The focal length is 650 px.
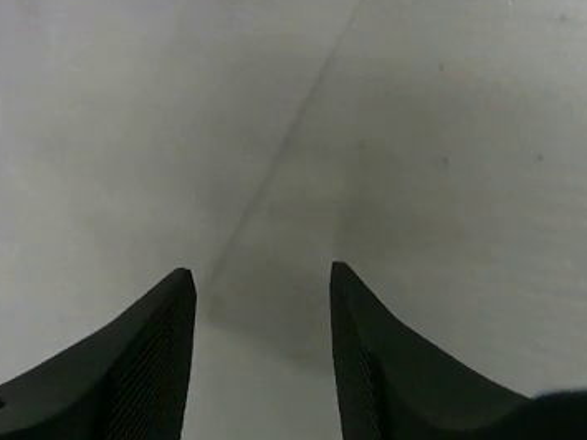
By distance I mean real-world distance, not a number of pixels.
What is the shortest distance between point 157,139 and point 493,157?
0.081 metres

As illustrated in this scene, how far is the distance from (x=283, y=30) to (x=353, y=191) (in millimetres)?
40

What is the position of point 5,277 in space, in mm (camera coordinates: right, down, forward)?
(-84, 17, 189)

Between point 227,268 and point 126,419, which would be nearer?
point 126,419

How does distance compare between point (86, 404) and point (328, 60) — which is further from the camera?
point (328, 60)

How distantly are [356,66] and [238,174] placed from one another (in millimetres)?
38

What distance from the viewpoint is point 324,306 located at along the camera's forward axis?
0.159m

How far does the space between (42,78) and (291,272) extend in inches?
3.28

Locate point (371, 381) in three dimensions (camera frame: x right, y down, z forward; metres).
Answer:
(0.010, 0.021, 0.086)

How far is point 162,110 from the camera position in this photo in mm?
160

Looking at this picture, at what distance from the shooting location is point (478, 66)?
0.135m

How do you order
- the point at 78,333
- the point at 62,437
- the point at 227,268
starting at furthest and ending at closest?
1. the point at 78,333
2. the point at 227,268
3. the point at 62,437

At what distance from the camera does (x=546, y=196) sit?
137 mm

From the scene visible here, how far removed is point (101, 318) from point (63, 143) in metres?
0.050

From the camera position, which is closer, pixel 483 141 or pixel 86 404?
pixel 86 404

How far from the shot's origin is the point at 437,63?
138 millimetres

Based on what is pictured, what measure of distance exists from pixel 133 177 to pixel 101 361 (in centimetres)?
8.3

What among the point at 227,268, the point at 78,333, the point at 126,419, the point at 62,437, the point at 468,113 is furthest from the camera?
the point at 78,333

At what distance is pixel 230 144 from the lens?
6.17 inches

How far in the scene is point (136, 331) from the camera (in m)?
0.105

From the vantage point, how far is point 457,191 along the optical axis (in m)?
0.143

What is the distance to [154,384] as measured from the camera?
0.104 meters

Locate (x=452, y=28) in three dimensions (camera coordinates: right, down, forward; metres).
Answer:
(0.033, -0.040, 0.135)
